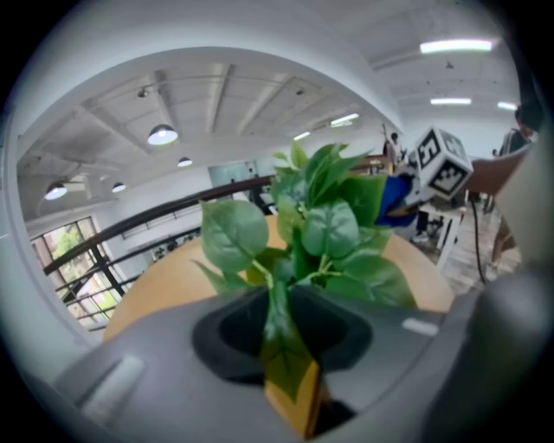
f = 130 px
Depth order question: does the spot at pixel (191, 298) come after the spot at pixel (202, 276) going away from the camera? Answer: no
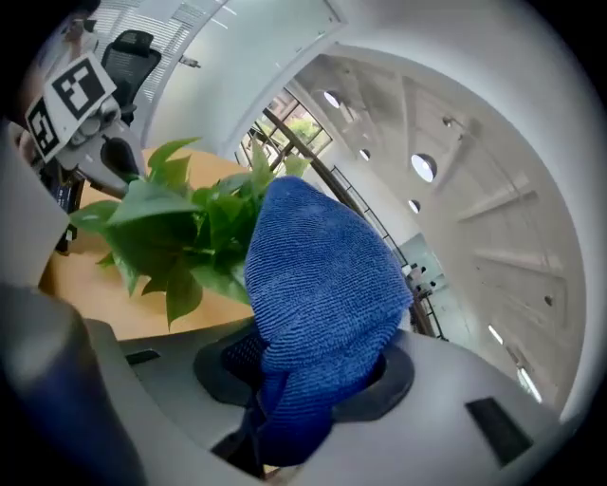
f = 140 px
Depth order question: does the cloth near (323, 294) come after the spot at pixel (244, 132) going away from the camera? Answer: no
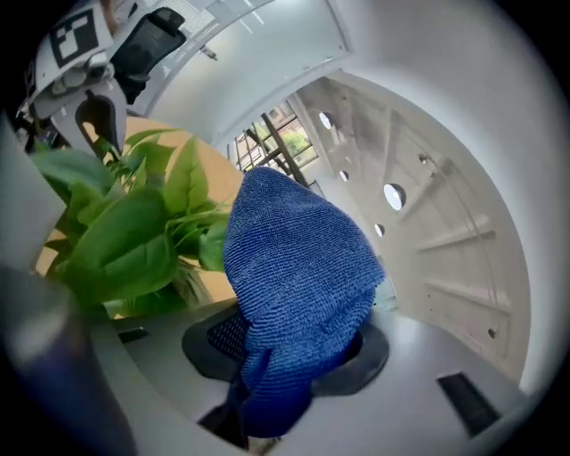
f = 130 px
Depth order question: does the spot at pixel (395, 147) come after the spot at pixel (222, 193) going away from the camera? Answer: yes
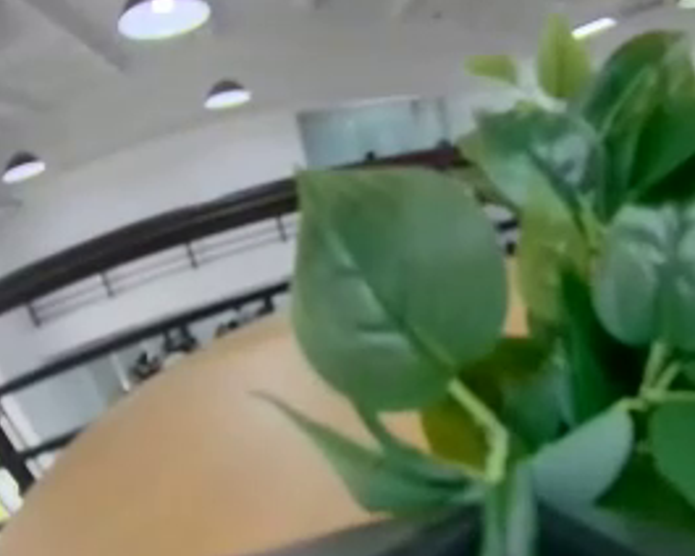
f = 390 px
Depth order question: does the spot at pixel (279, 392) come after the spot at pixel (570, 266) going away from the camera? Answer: yes
